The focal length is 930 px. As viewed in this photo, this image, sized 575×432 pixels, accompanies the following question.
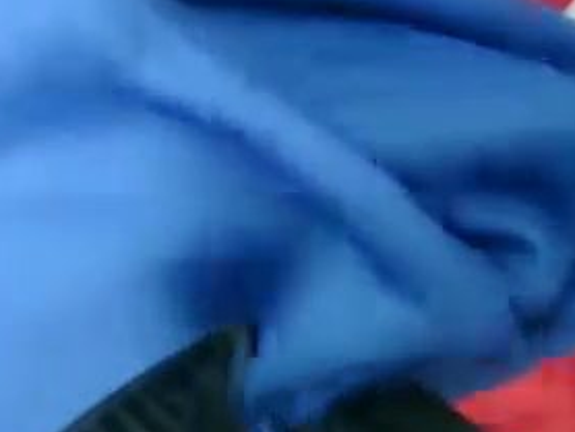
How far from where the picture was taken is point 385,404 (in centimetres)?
11.4

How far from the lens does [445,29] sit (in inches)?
4.78

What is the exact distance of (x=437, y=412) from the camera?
112 millimetres

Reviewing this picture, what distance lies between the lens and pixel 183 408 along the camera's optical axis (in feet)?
0.37

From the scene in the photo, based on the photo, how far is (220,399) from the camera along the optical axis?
0.12 m

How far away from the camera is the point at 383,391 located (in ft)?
0.39

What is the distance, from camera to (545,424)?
137 mm

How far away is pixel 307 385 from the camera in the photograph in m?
0.12

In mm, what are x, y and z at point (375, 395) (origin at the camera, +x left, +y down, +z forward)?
(-11, 22, 117)

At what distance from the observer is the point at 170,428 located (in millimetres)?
108
